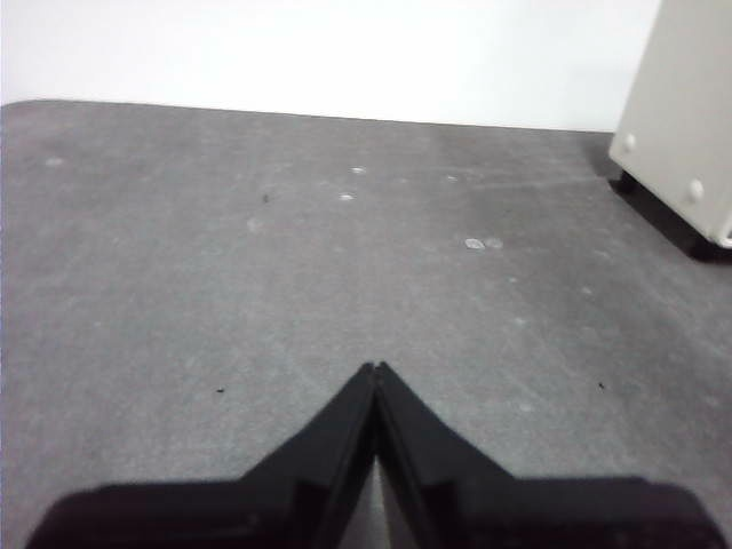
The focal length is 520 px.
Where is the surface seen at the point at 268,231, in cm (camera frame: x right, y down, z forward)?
(-8.9, -3.7, 43.3)

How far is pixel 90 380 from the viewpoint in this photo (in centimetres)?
28.0

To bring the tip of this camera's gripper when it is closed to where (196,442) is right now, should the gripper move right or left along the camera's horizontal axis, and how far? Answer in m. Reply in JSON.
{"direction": "left", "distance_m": 0.088}

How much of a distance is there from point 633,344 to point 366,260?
7.73 inches

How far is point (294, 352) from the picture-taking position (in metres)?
0.31

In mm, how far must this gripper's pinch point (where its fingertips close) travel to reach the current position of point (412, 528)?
44

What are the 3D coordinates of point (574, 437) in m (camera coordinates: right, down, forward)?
(0.105, 0.085, 0.274)

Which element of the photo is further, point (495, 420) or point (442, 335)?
point (442, 335)

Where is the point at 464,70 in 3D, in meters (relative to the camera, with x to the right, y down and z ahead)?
(0.122, -0.278, 0.704)

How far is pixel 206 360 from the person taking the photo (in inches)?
11.83

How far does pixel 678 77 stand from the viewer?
0.46m

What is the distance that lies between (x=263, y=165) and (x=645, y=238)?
38.0cm

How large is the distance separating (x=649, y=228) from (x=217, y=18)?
1.798 ft

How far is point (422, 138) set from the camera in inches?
26.21

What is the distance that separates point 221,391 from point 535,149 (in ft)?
1.74

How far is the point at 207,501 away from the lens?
5.5 centimetres

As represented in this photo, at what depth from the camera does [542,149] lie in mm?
667

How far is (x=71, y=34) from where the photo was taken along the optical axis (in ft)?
2.09

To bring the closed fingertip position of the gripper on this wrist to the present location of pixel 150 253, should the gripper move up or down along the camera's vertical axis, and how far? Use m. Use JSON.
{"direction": "up", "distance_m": 0.046}

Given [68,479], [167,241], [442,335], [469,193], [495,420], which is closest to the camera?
[68,479]

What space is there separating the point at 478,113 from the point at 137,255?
1.721ft

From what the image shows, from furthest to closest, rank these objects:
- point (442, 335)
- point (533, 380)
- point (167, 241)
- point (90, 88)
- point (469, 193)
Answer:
1. point (90, 88)
2. point (469, 193)
3. point (167, 241)
4. point (442, 335)
5. point (533, 380)

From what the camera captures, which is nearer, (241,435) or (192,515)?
(192,515)

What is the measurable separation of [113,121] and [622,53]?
2.175 feet

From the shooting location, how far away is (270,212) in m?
0.46

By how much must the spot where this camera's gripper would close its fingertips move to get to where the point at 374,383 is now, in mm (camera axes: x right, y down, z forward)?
(-1, -6, -8)
